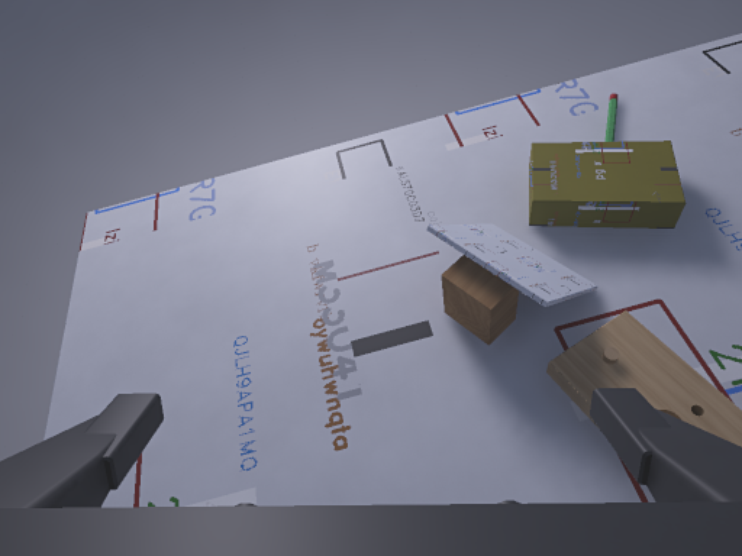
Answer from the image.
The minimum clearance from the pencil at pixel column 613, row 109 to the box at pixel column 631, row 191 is 9 mm.
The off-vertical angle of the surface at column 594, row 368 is 90 degrees.
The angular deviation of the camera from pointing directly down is 37 degrees.
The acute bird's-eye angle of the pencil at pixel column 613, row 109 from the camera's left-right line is 72 degrees.
